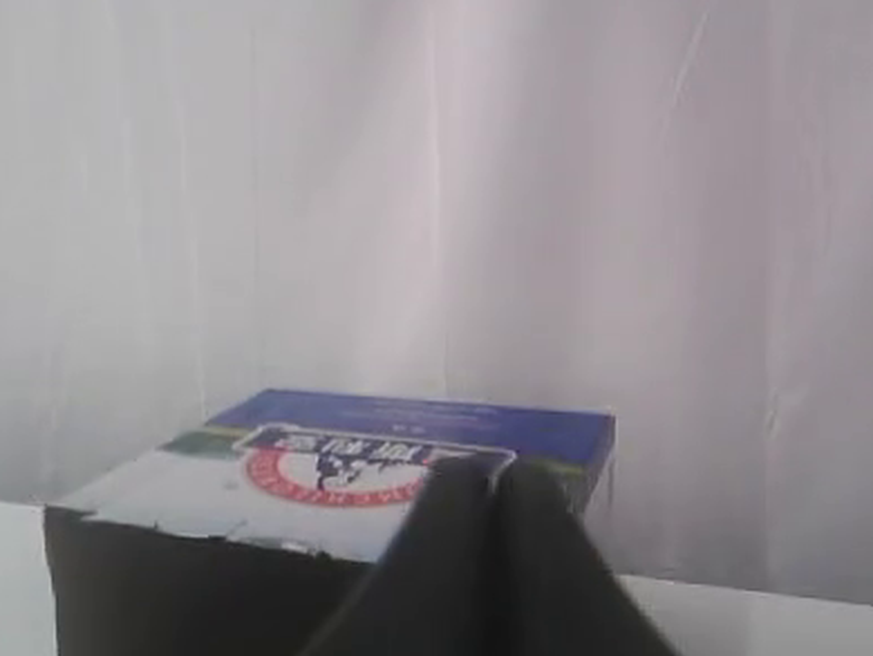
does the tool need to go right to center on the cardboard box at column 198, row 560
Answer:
No.
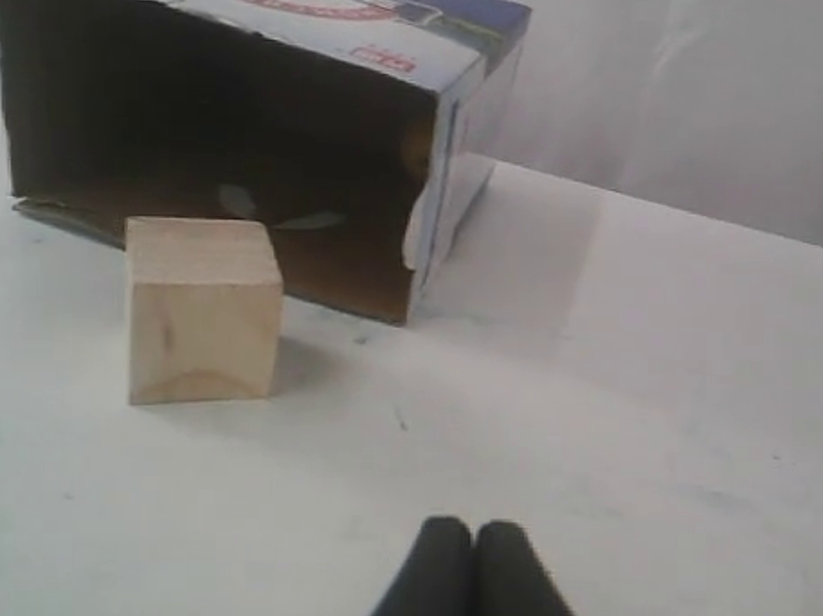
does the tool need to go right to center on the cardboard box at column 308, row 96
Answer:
No.
